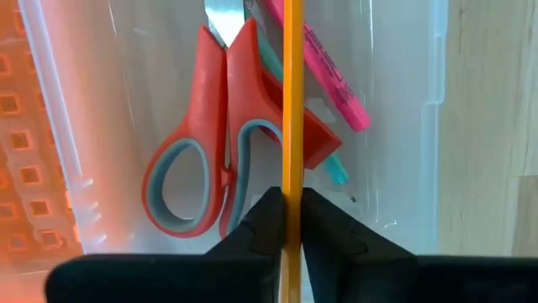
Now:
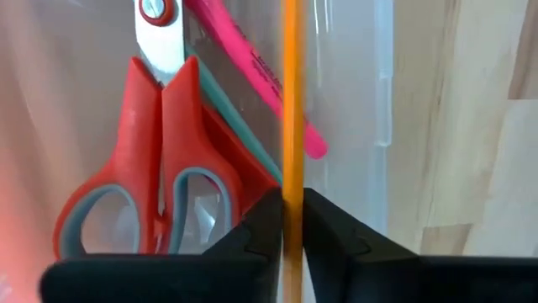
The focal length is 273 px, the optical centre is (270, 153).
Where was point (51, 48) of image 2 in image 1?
[165, 19]
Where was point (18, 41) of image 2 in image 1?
[142, 17]
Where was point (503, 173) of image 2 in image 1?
out of view
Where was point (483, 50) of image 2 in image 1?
out of view
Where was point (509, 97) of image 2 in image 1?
out of view
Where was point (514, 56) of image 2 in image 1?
out of view
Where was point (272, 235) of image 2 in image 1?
on the gripper
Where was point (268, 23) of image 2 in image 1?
out of view
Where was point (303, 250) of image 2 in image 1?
on the gripper
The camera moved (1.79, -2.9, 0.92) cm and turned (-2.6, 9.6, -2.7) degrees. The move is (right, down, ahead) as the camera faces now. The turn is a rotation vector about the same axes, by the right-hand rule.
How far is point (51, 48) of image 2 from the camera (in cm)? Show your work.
Same point in image 1: (165, 19)
Lens distortion: small
With the camera's turn undone = (165, 19) rotated by (2.6, -9.6, 2.7) degrees = (112, -15)
Parallax in y = -15 - 48 = -63 px
Pixels from centre = -15 - 153 = -168 px
Depth = (focal length × move down - pixels from centre × move ahead) / parallax = (273 × (-2.9) - (-168) × 0.92) / (-63) = (-791.7 - (-154.56)) / (-63) = -637.14 / (-63) = 10.1 cm
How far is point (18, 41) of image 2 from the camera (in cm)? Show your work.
Same point in image 1: (142, 17)
Lens distortion: small
With the camera's turn undone = (142, 17) rotated by (2.6, -9.6, 2.7) degrees = (84, -22)
Parallax in x = 84 - 18 = 66 px
Pixels from centre = 84 - 270 = -186 px
Depth = (focal length × move right - pixels from centre × move ahead) / parallax = (273 × 1.79 - (-186) × 0.92) / 66 = (488.67 - (-171.12)) / 66 = 659.79 / 66 = 10.0 cm
